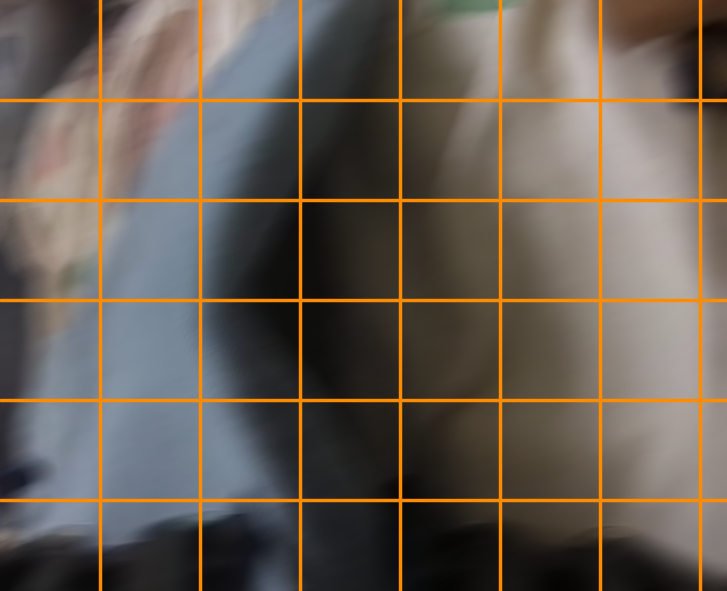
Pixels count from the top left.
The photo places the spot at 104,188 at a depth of 59 cm.
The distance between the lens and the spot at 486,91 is 14 cm.
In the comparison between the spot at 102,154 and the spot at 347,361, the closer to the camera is the spot at 347,361.
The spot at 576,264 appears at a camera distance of 12 cm.
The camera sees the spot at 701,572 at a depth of 9 cm.
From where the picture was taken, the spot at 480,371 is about 14 cm away.
